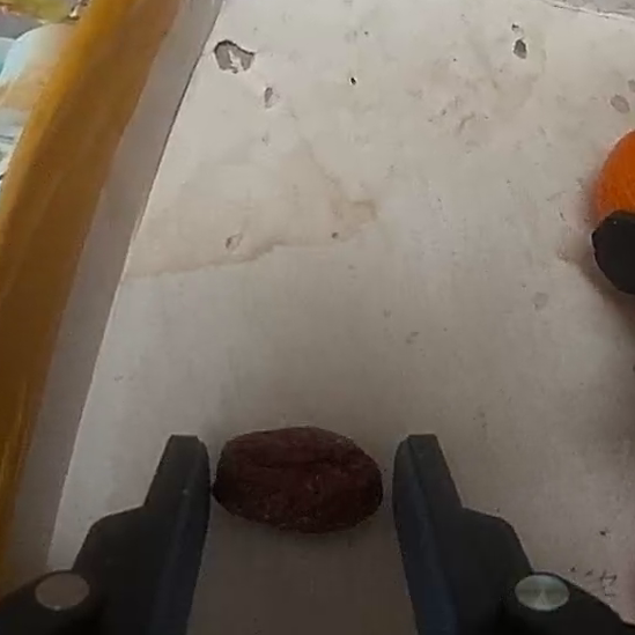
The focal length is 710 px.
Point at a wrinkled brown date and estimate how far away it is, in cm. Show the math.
Location: (305, 480)
Edge pixels: (289, 531), (310, 427)
Apparent size = sqrt((310 - 289)**2 + (531 - 427)**2) = 106 px
Actual size ~ 1.9 cm
Depth = focal length * actual size / apparent size = 710 * 1.9 / 106 = 12.7 cm
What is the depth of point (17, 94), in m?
0.184
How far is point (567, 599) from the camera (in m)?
0.071
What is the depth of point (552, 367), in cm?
14.6
